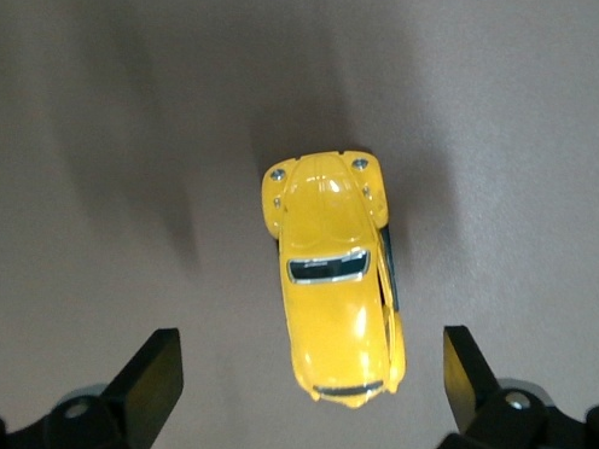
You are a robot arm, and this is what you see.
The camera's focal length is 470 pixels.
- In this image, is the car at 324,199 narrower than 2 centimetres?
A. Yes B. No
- B
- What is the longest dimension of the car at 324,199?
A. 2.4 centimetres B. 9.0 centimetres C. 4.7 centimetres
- B
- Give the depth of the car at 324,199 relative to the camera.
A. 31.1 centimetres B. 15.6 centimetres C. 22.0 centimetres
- B
